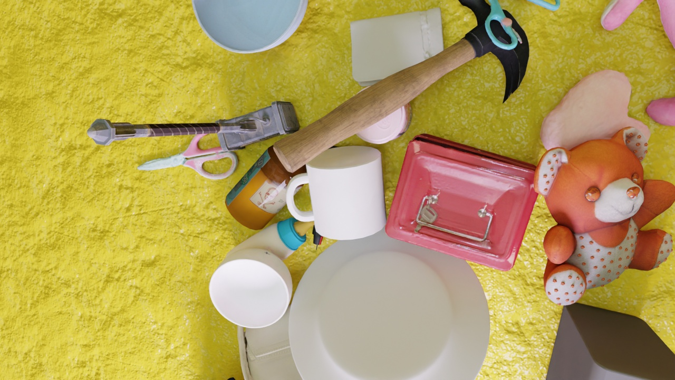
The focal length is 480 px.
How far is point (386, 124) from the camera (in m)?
0.554
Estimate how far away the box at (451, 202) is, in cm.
57.2
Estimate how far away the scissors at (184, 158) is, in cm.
71.1
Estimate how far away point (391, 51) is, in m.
0.580
